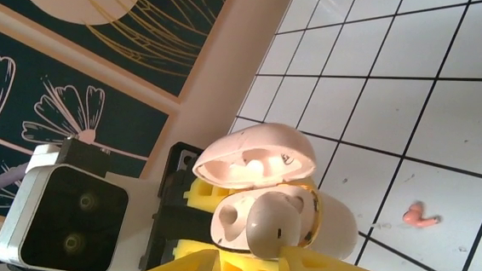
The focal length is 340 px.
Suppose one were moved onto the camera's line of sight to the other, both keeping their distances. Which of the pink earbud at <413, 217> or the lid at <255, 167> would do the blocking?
The lid.
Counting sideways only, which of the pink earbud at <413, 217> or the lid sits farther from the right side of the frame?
The lid.
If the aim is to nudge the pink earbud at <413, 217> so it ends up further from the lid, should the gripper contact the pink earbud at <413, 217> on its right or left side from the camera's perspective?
Left.
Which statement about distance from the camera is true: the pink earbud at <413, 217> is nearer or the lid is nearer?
The lid is nearer.
